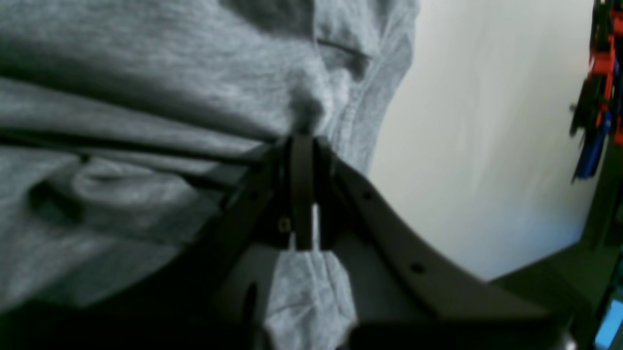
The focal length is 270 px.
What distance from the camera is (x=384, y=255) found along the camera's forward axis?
0.06 m

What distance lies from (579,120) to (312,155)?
1.450 ft

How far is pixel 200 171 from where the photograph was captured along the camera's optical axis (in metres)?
0.10

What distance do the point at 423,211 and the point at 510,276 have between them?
0.890 ft

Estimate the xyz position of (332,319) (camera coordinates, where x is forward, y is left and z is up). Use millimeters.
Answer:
(149, -11, -81)

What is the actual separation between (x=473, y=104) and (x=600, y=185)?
550 mm

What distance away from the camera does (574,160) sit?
0.40 metres

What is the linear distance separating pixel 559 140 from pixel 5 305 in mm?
504

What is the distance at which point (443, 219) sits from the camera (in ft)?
0.73

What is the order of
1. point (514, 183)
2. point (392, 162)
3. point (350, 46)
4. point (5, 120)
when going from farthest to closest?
point (514, 183) > point (392, 162) > point (350, 46) > point (5, 120)

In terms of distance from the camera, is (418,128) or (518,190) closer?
(418,128)

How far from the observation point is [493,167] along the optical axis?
25.3cm

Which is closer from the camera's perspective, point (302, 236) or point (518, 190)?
point (302, 236)

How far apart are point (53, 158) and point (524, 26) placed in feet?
1.08

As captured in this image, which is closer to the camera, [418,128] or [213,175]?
[213,175]

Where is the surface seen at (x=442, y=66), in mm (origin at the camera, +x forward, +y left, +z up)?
(174, -85, 71)

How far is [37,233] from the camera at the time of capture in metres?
0.08

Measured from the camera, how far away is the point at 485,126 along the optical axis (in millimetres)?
226

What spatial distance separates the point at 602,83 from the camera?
1.152 feet

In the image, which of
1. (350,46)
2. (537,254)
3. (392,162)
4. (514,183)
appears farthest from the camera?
(537,254)

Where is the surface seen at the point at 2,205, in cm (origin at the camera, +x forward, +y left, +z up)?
(7.9, 9.4, -0.9)

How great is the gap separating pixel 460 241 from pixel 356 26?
0.728 ft

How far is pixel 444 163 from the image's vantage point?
20.3 cm
